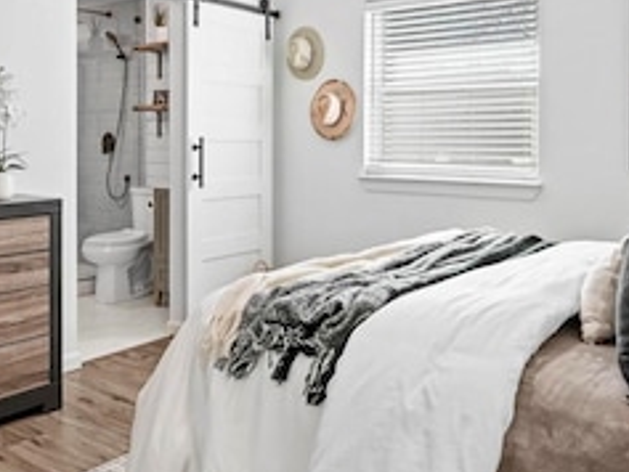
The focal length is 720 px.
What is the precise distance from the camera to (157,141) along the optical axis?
5.84 meters

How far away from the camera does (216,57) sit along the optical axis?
4635 millimetres

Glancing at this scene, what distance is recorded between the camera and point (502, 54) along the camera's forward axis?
4.12 m

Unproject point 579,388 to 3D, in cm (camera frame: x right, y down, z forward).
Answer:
(55, 31, 157)

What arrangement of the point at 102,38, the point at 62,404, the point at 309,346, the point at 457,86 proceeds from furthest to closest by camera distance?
the point at 102,38 > the point at 457,86 > the point at 62,404 > the point at 309,346

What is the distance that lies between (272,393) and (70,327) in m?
2.44

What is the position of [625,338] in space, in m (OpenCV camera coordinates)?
(0.66, 0.21, 1.58)

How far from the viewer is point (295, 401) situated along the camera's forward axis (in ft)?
6.14

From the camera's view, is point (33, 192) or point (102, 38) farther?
point (102, 38)

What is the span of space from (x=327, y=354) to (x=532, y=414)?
51 centimetres

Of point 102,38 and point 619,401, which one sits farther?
point 102,38

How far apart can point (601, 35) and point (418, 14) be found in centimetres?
119

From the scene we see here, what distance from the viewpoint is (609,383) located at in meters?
1.58

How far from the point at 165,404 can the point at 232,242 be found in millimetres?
2847

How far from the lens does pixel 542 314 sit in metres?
1.82

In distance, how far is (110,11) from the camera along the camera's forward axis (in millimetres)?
6096

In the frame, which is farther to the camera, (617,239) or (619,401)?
(617,239)

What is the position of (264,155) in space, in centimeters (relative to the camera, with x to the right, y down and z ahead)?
(-36, -60, 510)

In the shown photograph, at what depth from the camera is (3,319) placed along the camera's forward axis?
3.21 metres

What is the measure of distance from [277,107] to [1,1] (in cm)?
213

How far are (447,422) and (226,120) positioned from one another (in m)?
3.46

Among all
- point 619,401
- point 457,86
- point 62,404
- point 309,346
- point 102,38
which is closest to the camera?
point 619,401

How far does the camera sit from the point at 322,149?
4.95m
